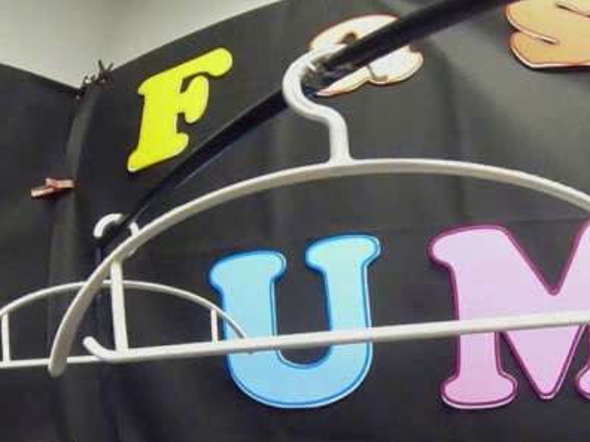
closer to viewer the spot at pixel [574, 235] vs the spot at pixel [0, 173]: spot at pixel [574, 235]
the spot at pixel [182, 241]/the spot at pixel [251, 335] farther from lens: spot at pixel [182, 241]
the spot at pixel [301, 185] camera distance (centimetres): 88.3
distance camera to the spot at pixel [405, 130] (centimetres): 82.1
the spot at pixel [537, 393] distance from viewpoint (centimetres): 56.9
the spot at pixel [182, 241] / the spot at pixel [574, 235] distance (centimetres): 72.8
